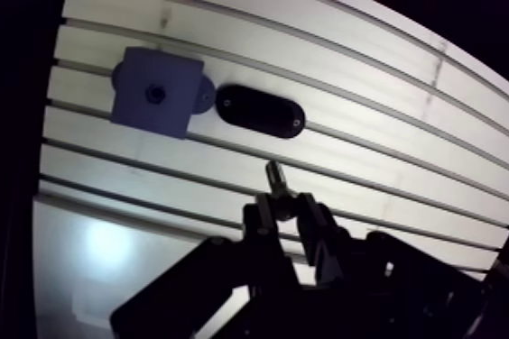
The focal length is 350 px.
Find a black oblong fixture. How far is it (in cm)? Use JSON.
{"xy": [251, 108], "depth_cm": 37.7}
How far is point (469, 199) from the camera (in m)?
0.452
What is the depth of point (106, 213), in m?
0.427
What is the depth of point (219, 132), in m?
0.400
